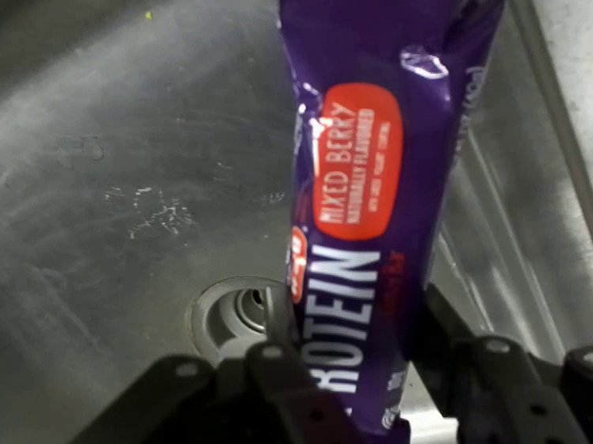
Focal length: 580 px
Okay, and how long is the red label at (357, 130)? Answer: 3.5 cm.
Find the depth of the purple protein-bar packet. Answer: 11.3 cm or so.
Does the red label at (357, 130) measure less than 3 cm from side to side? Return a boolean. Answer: True
